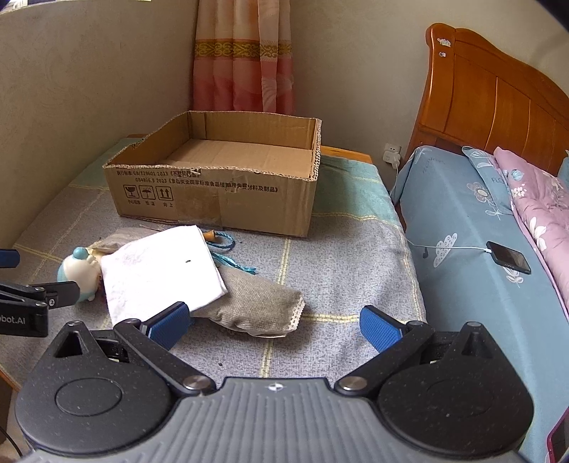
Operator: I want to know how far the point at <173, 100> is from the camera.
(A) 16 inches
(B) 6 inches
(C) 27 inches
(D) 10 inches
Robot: C
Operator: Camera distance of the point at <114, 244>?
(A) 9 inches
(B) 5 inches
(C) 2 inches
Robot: A
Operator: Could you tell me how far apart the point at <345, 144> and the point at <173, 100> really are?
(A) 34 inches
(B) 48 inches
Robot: A
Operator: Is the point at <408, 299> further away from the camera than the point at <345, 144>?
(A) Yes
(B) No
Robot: B
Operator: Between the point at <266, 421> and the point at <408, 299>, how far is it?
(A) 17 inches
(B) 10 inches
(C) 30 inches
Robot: B
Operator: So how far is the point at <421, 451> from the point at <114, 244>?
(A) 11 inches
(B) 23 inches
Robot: A
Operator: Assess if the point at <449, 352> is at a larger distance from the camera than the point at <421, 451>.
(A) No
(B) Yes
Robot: B
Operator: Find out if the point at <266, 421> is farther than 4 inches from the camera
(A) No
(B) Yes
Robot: A
